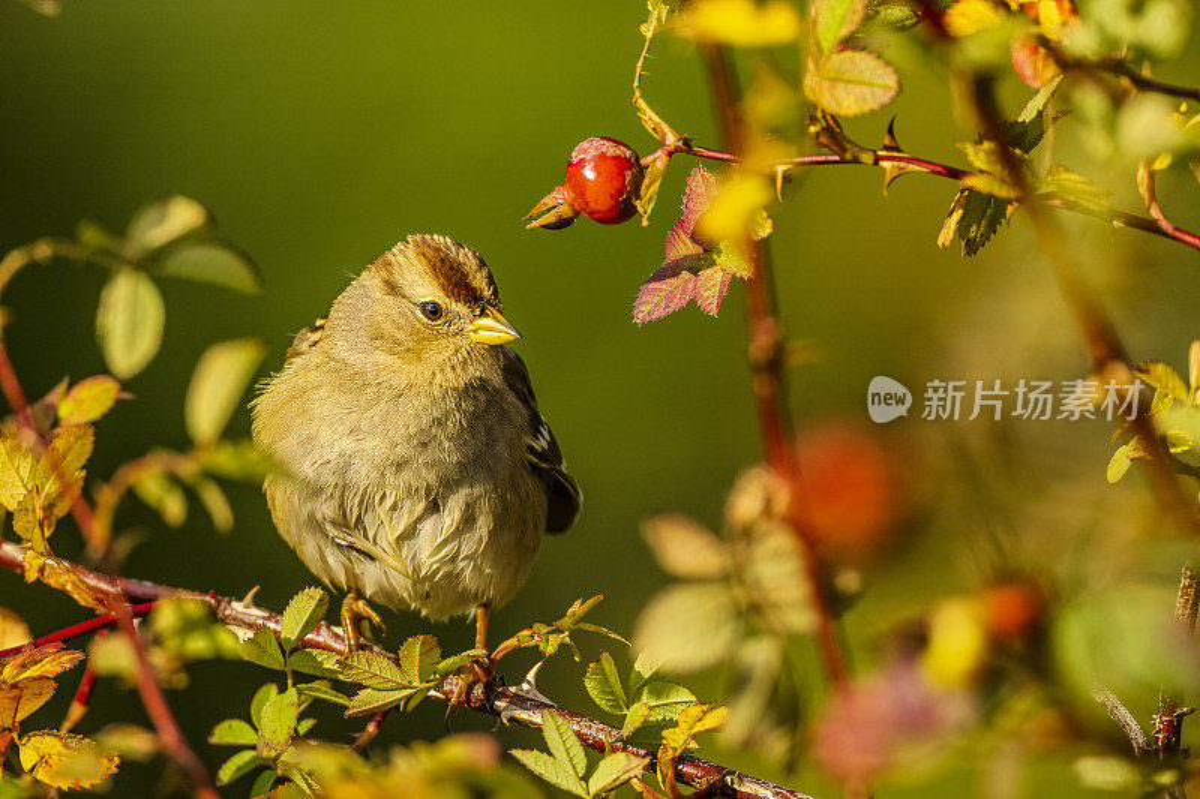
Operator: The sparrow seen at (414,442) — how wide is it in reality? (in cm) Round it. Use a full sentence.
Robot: The estimated width of the sparrow seen at (414,442) is 7 centimetres.
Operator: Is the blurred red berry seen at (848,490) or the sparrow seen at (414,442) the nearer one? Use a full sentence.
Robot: Comparing the blurred red berry seen at (848,490) with the sparrow seen at (414,442), the nearer to the camera is the blurred red berry.
